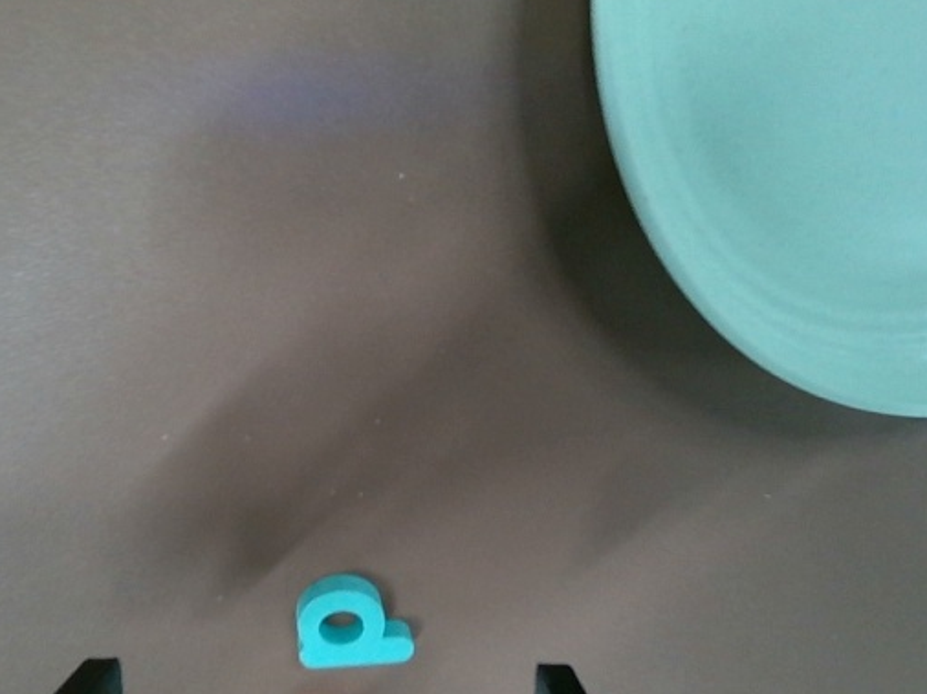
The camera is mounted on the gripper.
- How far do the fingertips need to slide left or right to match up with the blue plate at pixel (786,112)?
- right by 10.6 centimetres
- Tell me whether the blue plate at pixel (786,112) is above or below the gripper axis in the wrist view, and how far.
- up by 13.2 centimetres
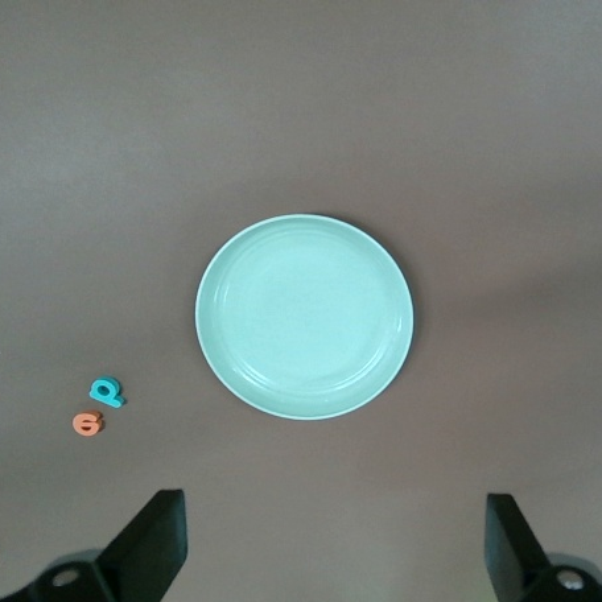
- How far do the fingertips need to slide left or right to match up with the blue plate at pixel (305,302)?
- left by 5.1 centimetres
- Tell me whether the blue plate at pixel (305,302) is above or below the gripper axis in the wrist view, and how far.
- up by 3.7 centimetres
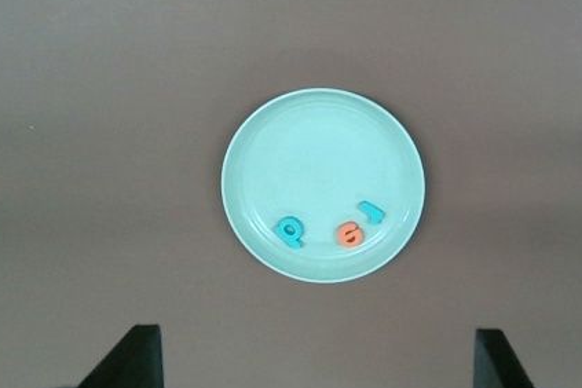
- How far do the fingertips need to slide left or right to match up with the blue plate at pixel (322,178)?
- left by 2.2 centimetres
